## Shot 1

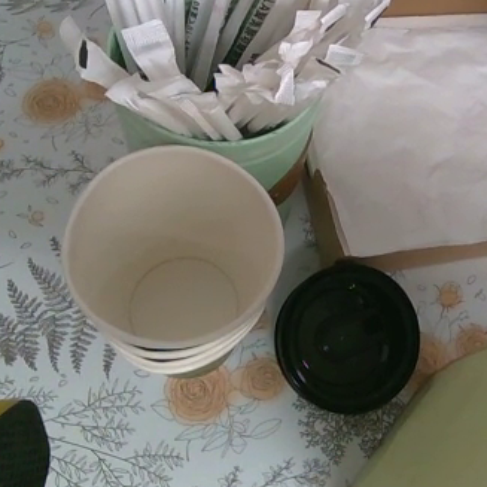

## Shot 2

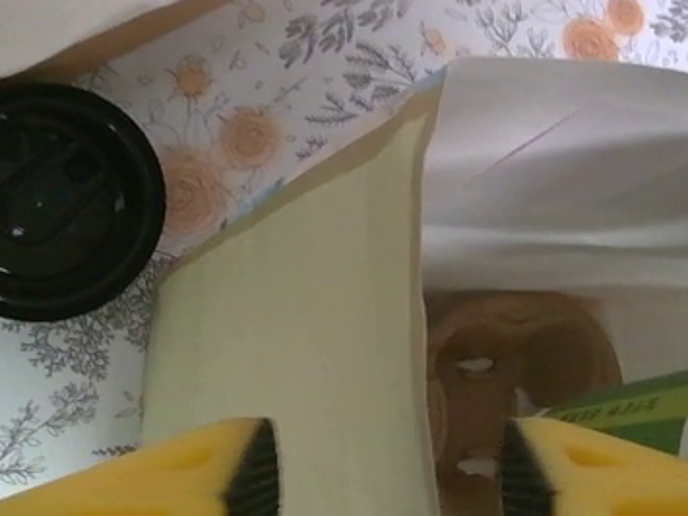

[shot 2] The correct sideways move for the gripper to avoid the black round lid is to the right.
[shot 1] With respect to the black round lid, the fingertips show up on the left side of the frame.
